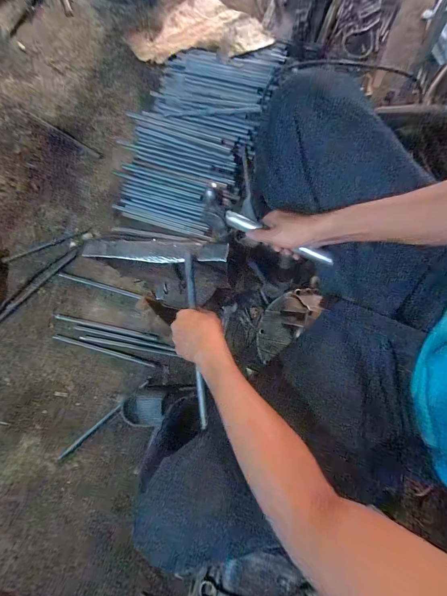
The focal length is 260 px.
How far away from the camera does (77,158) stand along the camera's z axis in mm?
972

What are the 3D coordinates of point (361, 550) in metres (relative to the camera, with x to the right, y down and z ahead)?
(0.107, 0.196, 0.205)

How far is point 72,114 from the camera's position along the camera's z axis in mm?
1022

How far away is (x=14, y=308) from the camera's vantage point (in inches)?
33.76

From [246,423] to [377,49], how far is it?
57.50 inches

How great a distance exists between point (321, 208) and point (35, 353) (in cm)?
111.9

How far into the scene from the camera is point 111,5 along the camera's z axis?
1082 mm

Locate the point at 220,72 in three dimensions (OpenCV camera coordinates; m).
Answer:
(-0.010, -0.769, 0.900)

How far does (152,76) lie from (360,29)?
0.846m

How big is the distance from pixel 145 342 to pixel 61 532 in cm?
55.8

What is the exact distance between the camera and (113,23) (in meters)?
1.105

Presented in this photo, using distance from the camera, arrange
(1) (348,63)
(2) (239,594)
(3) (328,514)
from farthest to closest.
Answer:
(1) (348,63)
(2) (239,594)
(3) (328,514)

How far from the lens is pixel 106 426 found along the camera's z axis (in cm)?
79.1

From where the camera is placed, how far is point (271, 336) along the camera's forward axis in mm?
776

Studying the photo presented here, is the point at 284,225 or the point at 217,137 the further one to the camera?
the point at 217,137

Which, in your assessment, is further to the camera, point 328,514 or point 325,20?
point 325,20

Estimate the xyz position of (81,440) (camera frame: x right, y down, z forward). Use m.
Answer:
(-0.425, 0.426, 0.788)

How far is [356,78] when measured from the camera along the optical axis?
0.973 metres

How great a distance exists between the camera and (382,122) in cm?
80.4

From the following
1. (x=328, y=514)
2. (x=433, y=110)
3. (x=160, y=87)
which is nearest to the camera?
(x=328, y=514)

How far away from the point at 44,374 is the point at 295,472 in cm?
83.5

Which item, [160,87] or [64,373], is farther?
[160,87]

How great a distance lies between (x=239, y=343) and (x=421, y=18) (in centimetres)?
137.3
